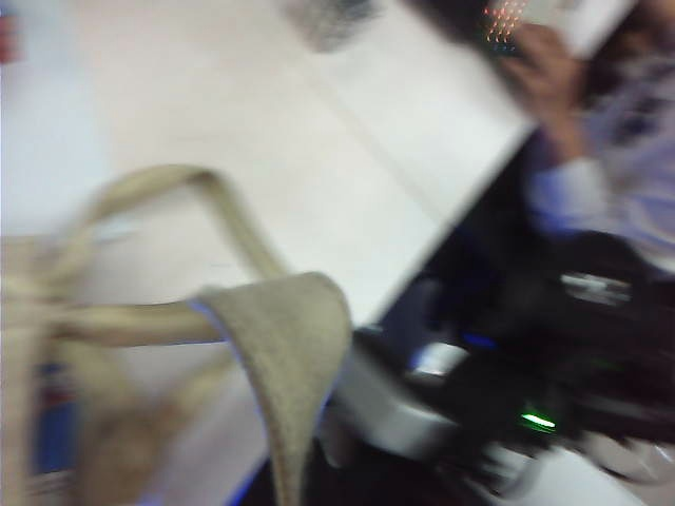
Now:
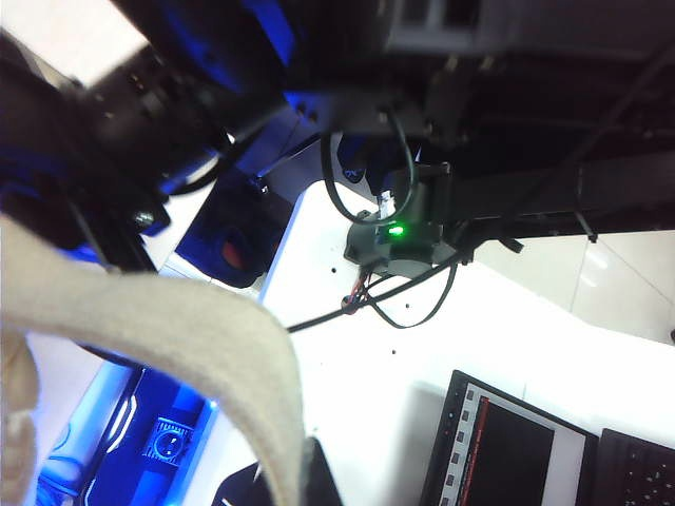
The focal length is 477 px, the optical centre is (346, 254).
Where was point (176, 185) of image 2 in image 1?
moved
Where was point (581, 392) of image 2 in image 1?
out of view
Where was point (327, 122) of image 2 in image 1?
moved
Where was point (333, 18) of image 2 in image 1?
moved
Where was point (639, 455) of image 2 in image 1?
out of view
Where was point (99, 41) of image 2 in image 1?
[305, 212]
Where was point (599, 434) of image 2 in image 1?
out of view
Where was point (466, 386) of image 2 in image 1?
out of view
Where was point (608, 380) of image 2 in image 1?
out of view
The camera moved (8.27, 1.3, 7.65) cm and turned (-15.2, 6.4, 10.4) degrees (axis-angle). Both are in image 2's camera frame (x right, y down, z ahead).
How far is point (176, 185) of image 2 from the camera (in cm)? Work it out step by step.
In image 1: it moved, so can't triangulate
Depth by eye ~ 23.0 cm
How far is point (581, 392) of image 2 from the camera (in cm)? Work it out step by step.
In image 1: out of view, so can't triangulate
Depth by eye ~ 63.0 cm
